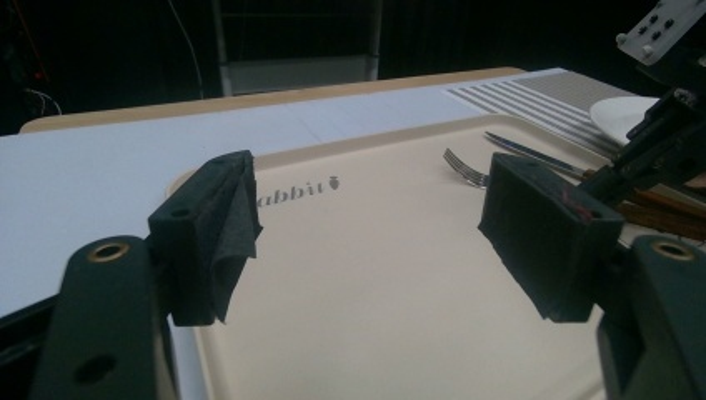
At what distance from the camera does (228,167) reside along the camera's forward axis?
9.8 cm

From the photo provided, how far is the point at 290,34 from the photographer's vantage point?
160.2 centimetres

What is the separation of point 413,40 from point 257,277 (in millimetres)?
1809

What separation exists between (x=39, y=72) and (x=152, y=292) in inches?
71.80

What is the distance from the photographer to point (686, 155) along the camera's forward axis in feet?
0.75

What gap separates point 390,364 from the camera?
0.18 meters

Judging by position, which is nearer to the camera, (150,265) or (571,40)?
(150,265)

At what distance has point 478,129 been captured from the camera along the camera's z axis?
413 mm

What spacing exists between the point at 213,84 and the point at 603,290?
1732 mm

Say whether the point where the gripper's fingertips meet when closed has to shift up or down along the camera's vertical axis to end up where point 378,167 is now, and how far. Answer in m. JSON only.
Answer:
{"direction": "up", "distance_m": 0.025}

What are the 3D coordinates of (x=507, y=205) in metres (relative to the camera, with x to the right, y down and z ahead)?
(0.042, 0.001, 0.099)

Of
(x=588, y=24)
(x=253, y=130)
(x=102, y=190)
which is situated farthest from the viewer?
(x=588, y=24)

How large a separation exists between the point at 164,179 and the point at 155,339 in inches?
11.00

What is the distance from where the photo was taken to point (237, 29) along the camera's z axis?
150.7 cm

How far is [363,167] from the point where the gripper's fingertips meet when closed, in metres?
0.22

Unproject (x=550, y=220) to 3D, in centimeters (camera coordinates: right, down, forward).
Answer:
(4.5, 0.5, 8.2)

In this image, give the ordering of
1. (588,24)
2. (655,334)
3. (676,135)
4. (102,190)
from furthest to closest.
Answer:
(588,24) > (102,190) > (676,135) > (655,334)

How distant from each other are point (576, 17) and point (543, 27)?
0.14 meters

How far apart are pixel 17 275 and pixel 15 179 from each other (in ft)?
0.40

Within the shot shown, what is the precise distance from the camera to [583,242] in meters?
0.07

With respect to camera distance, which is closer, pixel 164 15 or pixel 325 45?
pixel 164 15

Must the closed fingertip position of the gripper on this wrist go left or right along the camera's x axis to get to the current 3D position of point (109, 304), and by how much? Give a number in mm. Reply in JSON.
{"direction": "left", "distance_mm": 45}

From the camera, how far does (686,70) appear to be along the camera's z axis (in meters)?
0.21

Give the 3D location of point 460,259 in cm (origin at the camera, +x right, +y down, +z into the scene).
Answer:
(7.1, 3.9, 24.0)

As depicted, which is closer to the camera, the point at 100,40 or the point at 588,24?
the point at 588,24

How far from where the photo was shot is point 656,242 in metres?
0.07

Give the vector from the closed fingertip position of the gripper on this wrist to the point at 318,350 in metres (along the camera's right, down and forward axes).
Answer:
(-0.022, 0.080, 0.074)
